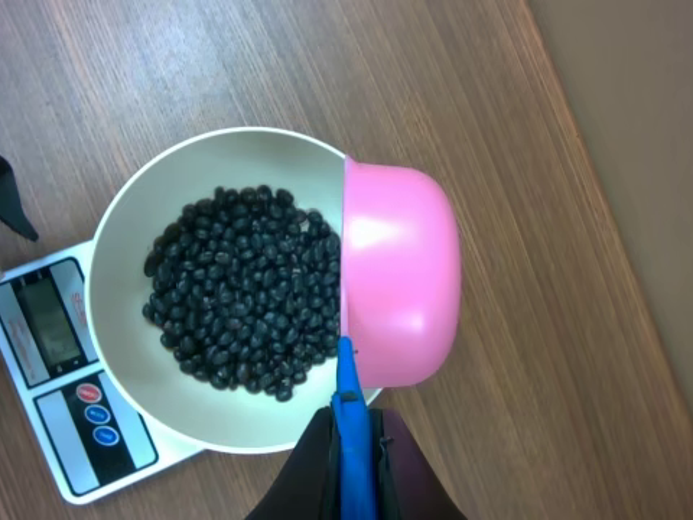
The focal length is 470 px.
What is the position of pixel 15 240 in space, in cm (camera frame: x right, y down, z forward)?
(-21.7, -1.3, 31.0)

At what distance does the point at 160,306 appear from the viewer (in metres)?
0.27

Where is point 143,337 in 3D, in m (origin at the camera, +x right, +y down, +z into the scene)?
(-0.115, 0.044, 0.267)

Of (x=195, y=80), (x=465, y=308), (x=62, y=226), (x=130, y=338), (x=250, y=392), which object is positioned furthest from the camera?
(x=465, y=308)

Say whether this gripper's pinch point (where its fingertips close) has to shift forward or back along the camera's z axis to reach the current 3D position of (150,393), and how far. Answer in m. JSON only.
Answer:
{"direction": "forward", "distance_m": 0.148}

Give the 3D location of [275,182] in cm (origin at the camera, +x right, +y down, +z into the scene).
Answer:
(-4.5, -4.8, 29.5)

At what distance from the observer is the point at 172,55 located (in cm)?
34.2

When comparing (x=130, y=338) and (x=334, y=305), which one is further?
(x=334, y=305)

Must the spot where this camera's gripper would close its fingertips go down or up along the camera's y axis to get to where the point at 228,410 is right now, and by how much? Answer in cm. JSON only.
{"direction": "down", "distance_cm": 5.3}

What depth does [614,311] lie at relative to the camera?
1.334 ft

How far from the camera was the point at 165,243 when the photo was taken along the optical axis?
10.95 inches

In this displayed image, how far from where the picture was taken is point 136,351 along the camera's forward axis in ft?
0.84

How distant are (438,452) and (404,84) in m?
0.29

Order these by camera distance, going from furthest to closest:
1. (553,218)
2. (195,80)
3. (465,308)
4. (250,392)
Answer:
(553,218) → (465,308) → (195,80) → (250,392)

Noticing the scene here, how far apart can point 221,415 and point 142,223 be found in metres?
0.12

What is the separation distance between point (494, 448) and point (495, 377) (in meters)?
0.06

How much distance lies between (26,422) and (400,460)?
0.32 metres

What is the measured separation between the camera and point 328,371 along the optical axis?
295 millimetres

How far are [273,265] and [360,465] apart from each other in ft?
0.73

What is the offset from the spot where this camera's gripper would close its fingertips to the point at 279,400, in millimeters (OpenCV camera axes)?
(-43, 50, 189)

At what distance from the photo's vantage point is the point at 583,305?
0.40 m

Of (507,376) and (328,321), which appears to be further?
(507,376)

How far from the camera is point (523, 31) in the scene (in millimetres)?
410

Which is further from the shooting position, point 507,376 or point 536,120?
point 536,120

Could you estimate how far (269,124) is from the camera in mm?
354

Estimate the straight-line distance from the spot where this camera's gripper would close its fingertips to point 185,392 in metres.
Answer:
0.20

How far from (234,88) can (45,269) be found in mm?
178
